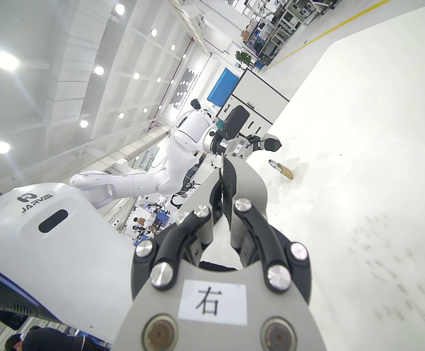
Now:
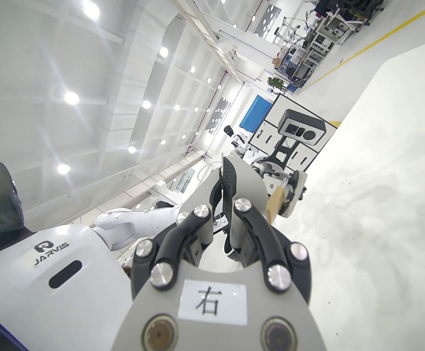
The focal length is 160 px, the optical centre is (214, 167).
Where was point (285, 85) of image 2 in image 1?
[252, 61]
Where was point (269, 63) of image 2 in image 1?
[238, 36]
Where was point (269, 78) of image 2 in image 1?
[237, 52]
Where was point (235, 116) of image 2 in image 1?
[202, 89]
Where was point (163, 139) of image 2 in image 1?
[121, 112]
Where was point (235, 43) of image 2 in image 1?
[203, 8]
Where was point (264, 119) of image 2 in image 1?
[231, 94]
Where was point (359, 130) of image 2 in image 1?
[303, 97]
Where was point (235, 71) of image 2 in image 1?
[202, 39]
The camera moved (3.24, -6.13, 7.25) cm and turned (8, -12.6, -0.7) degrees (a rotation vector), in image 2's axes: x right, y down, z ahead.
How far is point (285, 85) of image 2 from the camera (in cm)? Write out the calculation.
In image 1: (252, 61)
Lens distortion: small
Without the rotation = (252, 61) rotated by (-8, 12.6, 0.7) degrees = (288, 85)
Parallax in x = 288 − 285 = 3 px, too small to triangulate
Depth ≈ 608.1 cm
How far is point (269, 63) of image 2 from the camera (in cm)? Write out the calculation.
In image 1: (238, 36)
Lens distortion: too large to triangulate
Depth ≈ 534.6 cm
